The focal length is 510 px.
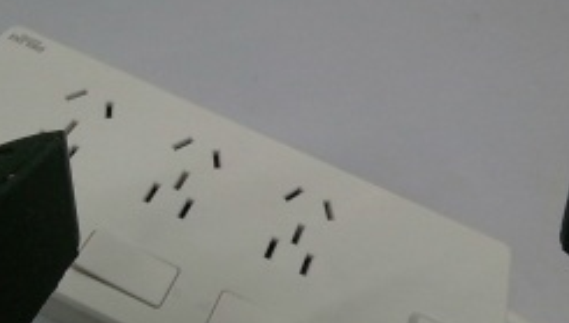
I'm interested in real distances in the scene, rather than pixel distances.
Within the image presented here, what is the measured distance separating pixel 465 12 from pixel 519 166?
0.12m

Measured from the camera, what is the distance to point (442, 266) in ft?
0.58

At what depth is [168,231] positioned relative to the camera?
0.16m

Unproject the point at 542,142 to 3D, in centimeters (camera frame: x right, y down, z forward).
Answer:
(13.5, -1.0, 26.2)

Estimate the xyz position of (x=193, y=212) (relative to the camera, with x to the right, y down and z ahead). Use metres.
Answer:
(-0.030, 0.017, 0.169)

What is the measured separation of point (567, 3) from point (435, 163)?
20.8cm

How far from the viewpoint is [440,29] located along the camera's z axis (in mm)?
299

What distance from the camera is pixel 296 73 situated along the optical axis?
0.825ft

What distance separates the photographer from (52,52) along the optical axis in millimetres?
195

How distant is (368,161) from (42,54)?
142 mm

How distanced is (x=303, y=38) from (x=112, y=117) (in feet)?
0.40

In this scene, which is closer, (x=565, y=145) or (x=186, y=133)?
(x=186, y=133)

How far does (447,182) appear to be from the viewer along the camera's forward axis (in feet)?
0.76

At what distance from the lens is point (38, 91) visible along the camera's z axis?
0.18 metres

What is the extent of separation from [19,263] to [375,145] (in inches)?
7.18

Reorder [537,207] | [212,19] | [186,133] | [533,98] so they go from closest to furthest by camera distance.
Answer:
[186,133], [537,207], [212,19], [533,98]

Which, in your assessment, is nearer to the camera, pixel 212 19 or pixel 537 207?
pixel 537 207

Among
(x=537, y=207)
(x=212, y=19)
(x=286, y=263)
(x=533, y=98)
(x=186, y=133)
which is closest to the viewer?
(x=286, y=263)

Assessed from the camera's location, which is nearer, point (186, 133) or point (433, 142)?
point (186, 133)

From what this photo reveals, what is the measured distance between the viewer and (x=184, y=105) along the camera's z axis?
7.62 inches

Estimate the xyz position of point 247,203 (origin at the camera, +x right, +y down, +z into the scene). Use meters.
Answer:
(-0.013, 0.014, 0.175)

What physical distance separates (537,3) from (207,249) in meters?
0.30

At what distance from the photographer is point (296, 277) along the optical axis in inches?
6.45
